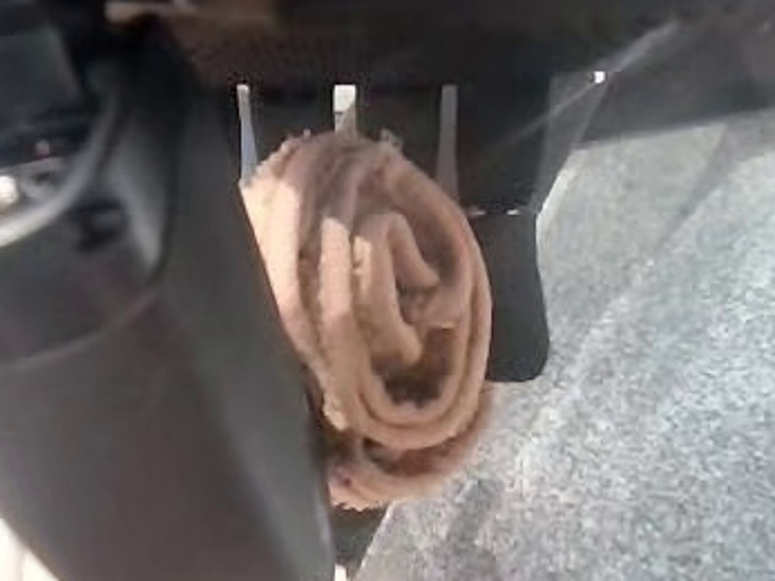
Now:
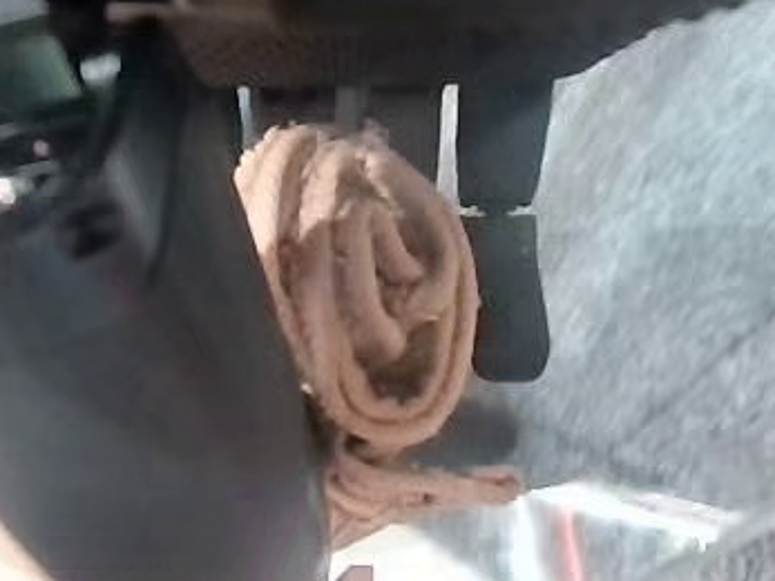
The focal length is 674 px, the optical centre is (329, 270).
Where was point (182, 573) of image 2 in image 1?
on the gripper
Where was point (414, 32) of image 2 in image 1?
on the gripper
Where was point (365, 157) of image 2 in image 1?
moved
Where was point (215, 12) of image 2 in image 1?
on the gripper
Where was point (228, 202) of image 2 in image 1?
on the gripper
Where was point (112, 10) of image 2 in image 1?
on the gripper
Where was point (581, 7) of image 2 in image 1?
on the gripper
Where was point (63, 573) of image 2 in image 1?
on the gripper
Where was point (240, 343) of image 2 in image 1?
on the gripper
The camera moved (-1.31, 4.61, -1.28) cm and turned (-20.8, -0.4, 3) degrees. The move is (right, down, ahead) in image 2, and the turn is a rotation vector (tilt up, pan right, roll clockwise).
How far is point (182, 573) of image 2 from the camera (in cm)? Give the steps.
Match in image 1: it moves with the camera, so can't triangulate
Depth by eye ≈ 8.8 cm
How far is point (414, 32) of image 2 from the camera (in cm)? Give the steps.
Match in image 1: it moves with the camera, so can't triangulate
Depth by eye ≈ 6.5 cm
